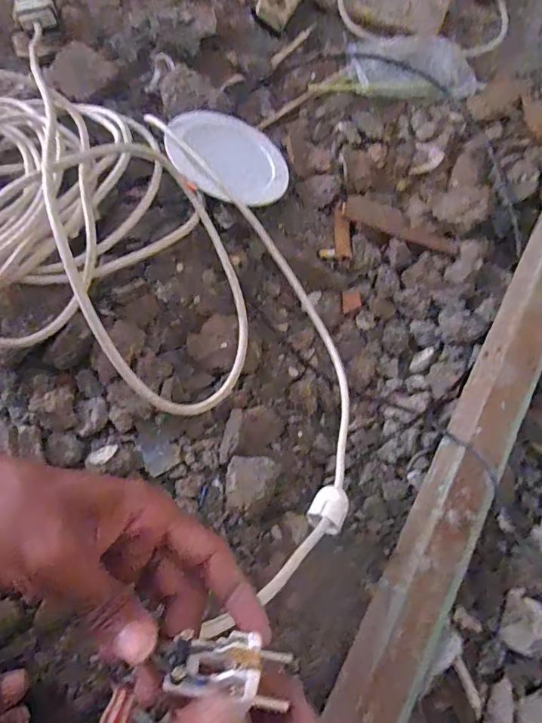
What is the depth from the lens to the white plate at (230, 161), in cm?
68.4
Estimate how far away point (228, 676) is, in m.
0.198
